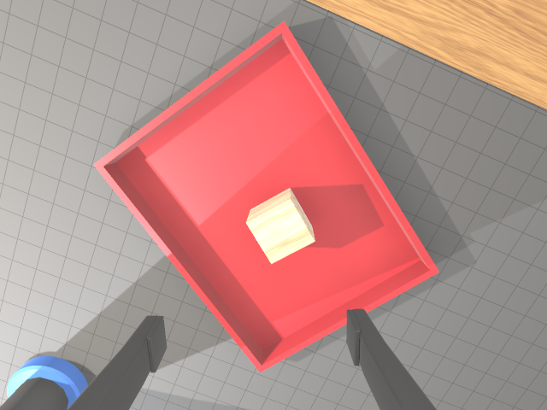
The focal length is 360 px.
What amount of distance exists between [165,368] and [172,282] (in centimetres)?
11.6

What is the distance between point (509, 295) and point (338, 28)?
1.105ft

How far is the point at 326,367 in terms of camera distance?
43.3 centimetres

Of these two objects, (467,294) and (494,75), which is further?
(494,75)

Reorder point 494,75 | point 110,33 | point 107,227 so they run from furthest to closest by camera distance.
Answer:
point 494,75, point 107,227, point 110,33

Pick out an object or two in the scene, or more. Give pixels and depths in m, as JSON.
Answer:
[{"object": "tray", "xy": [244, 166], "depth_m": 0.371}, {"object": "block", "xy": [280, 225], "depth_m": 0.336}]

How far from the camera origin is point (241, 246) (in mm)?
393

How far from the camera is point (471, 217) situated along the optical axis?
0.380 metres

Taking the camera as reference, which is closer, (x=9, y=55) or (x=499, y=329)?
(x=9, y=55)

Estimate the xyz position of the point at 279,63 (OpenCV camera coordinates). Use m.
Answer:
(0.006, -0.134, 0.344)

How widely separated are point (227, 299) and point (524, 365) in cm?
35.3

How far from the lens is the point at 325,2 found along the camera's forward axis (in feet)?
2.915

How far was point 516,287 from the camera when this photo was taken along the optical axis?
15.70 inches

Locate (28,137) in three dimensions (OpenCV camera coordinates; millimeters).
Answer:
(-251, -70, 373)

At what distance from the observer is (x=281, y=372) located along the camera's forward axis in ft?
1.433

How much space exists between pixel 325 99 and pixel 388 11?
717 mm

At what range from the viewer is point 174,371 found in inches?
17.38

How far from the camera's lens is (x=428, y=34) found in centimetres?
89.9
